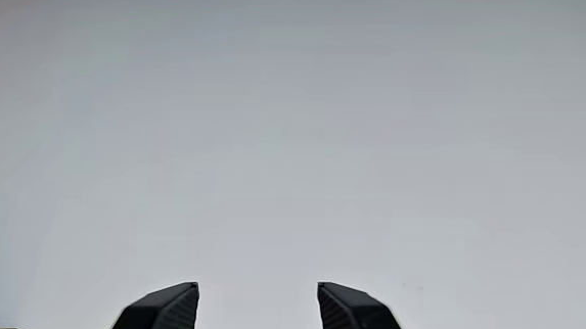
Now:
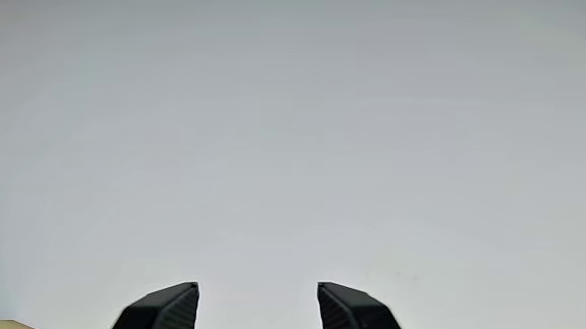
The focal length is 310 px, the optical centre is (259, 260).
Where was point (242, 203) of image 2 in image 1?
[244, 213]
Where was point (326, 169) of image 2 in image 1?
[329, 178]
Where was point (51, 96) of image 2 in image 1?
[55, 105]
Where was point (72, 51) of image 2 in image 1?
[76, 61]
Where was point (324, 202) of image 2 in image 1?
[327, 212]
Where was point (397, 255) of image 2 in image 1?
[401, 266]
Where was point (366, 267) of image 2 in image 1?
[369, 277]
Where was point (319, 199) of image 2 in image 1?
[322, 209]
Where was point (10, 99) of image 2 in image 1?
[15, 108]
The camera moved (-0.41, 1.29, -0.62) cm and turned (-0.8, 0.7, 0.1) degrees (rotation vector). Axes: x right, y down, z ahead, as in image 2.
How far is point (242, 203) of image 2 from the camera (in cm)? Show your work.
Same point in image 1: (244, 213)
Lens distortion: small
Corrected for the turn = (244, 213) rotated by (0.8, -0.7, -0.1) degrees = (240, 209)
Parallax in y = 209 - 203 = 6 px, too small to triangulate
Depth ≈ 75.2 cm
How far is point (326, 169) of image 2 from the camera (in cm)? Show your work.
Same point in image 1: (329, 178)
Lens distortion: small
Corrected for the turn = (329, 178) rotated by (0.8, -0.7, -0.1) degrees = (325, 173)
Parallax in y = 173 - 169 = 4 px, too small to triangulate
Depth ≈ 70.1 cm
